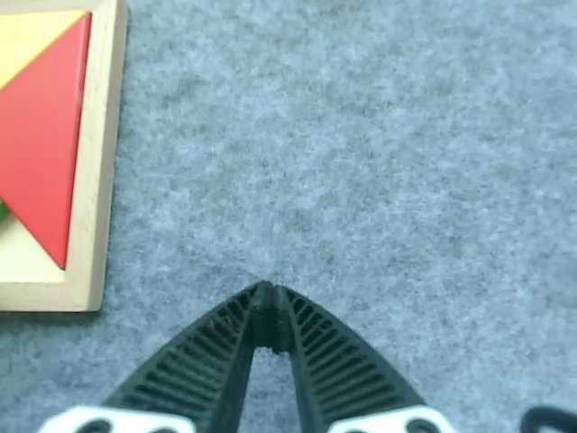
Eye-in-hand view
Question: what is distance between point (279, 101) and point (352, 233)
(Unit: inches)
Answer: 2.2in

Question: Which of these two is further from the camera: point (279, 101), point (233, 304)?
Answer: point (279, 101)

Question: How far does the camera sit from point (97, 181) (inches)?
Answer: 5.6in

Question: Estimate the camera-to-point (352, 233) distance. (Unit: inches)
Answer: 5.6in

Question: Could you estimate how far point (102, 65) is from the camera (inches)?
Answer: 5.9in

